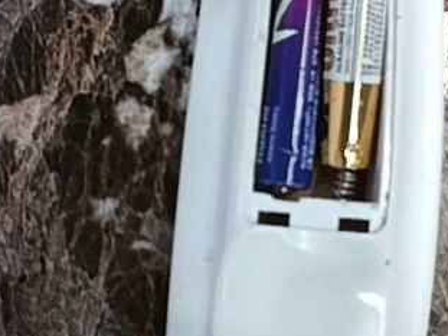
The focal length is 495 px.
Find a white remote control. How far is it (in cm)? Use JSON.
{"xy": [304, 297], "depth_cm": 7.9}
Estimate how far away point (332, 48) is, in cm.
8.6
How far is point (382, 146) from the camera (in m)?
0.085
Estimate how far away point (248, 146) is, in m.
0.084
